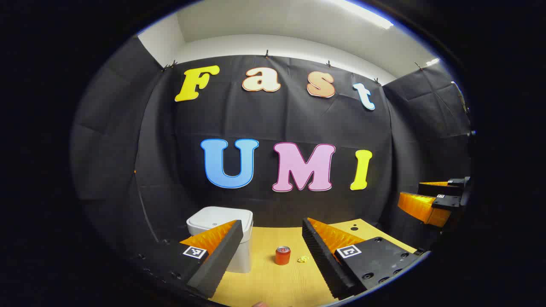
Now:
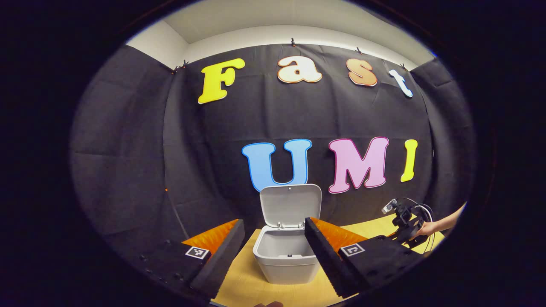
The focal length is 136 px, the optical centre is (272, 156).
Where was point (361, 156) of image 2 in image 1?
[304, 160]
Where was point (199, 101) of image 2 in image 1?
[176, 99]
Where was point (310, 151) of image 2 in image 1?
[257, 150]
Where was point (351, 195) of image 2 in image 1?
[295, 195]
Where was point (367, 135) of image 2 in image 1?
[312, 141]
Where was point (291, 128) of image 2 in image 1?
[244, 128]
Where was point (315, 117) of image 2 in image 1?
[265, 121]
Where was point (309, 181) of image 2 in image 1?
[254, 177]
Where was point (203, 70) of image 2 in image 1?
[185, 73]
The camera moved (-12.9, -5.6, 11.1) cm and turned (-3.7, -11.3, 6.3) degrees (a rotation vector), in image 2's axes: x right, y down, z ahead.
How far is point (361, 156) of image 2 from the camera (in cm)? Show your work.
In image 1: (304, 160)
Lens distortion: too large to triangulate
Depth ≈ 58.5 cm
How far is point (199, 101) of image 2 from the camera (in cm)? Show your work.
In image 1: (176, 99)
Lens distortion: too large to triangulate
Depth ≈ 68.0 cm
